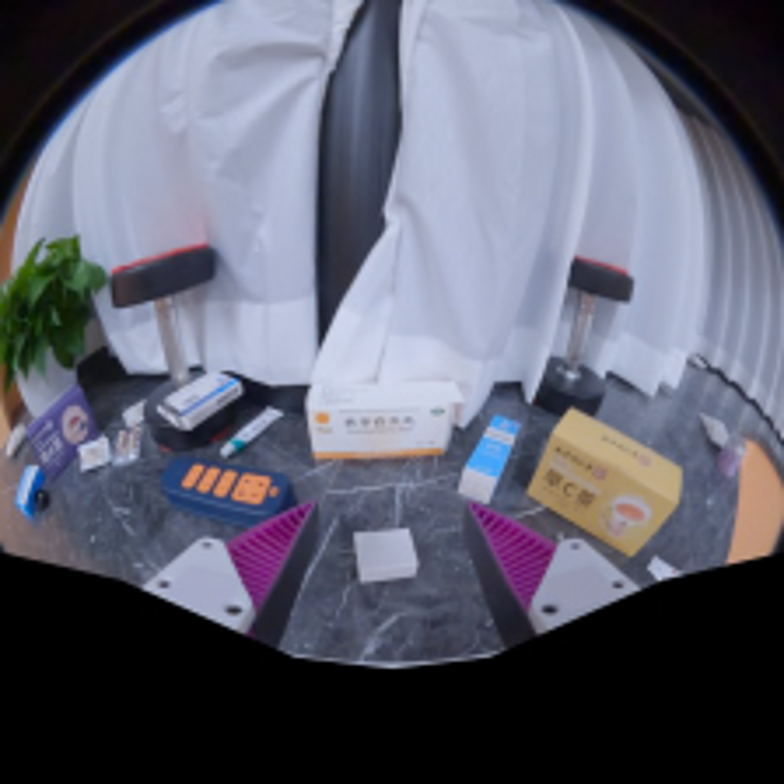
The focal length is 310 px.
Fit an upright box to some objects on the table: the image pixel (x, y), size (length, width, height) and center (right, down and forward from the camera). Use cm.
small white box: [386, 554], [5.2, 4.1, 2.7], [-0.7, 15.0, 24.6] cm
blue white box: [484, 467], [11.0, 4.1, 4.2], [11.9, 8.3, 35.3] cm

